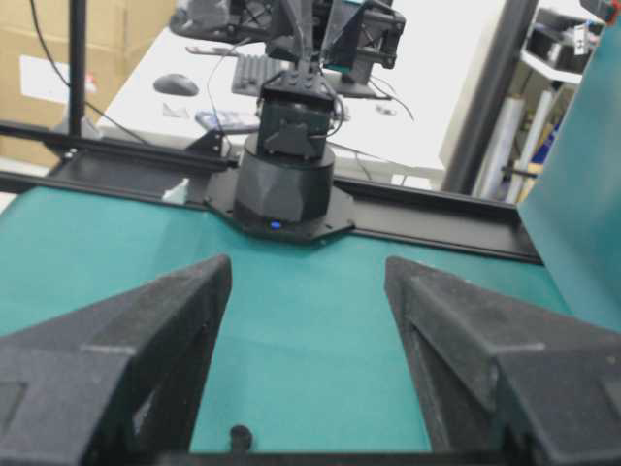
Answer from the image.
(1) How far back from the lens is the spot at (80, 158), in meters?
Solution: 0.89 m
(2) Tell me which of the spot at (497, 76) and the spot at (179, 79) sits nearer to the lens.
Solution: The spot at (179, 79)
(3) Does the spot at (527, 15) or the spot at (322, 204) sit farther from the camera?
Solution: The spot at (527, 15)
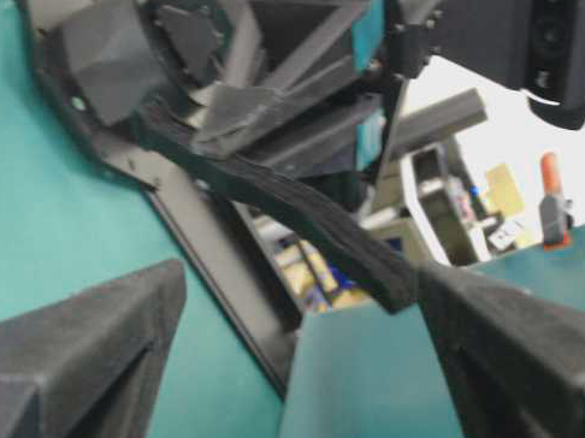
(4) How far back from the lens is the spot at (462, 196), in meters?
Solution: 2.53 m
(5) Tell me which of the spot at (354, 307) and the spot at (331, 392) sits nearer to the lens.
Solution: The spot at (331, 392)
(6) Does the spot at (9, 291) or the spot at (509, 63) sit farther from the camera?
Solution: The spot at (9, 291)
